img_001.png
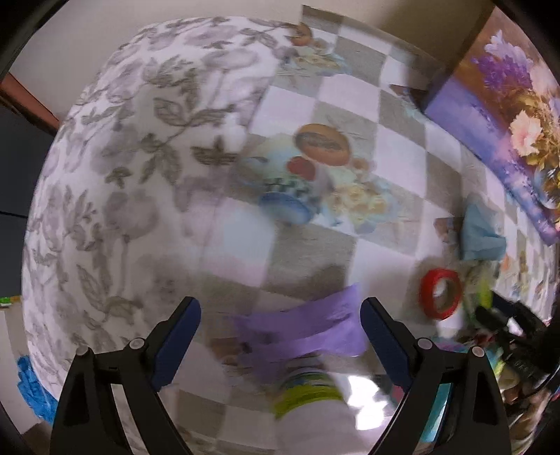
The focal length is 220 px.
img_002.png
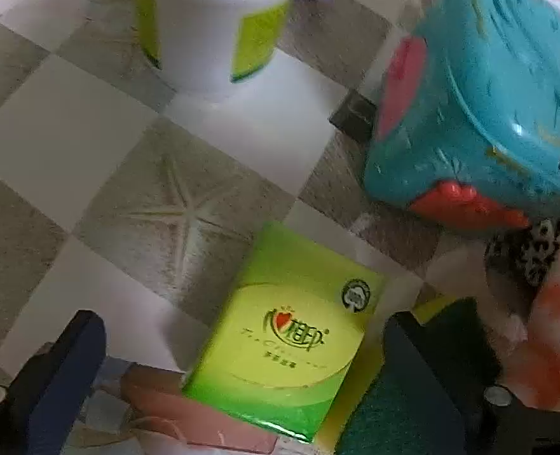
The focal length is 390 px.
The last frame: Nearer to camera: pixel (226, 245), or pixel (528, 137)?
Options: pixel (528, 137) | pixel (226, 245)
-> pixel (528, 137)
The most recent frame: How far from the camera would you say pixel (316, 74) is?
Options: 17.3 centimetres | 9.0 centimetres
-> 17.3 centimetres
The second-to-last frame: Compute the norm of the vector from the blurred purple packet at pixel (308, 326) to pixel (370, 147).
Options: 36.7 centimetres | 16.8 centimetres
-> 16.8 centimetres
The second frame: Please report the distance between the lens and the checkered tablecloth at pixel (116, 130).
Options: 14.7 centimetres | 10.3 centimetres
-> 14.7 centimetres
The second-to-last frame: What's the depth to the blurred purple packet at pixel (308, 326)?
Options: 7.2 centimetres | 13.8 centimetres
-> 13.8 centimetres
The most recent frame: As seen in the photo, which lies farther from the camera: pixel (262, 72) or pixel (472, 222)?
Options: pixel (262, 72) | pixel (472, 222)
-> pixel (262, 72)
